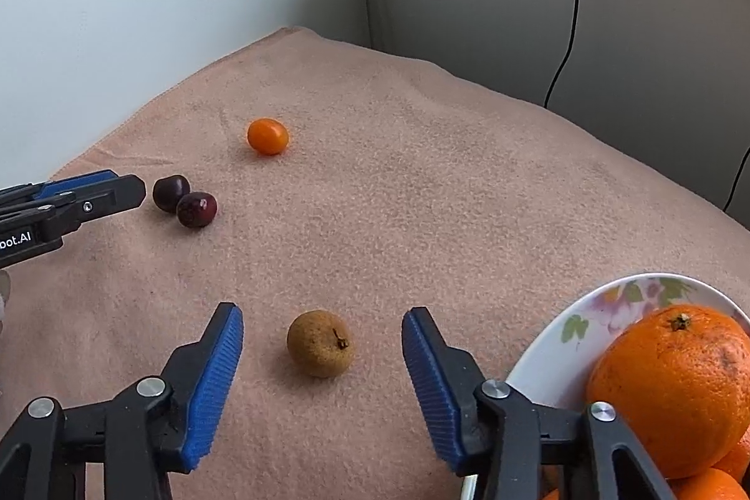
Question: The peach cloth at (414,187) or the brownish-green fruit at (321,347): which one is farther away from the camera?
Answer: the peach cloth

Question: What's the distance to the plate at (553,367) from the camera position? (in millimeters)
Answer: 118 millimeters

Question: For a two-finger grasp, how wide is the brownish-green fruit at (321,347)? (in millimeters)
Answer: 26 millimeters

Question: Now find how far the plate at (553,367) is from the brownish-green fruit at (321,347). (in millimeters)
Answer: 93 millimeters

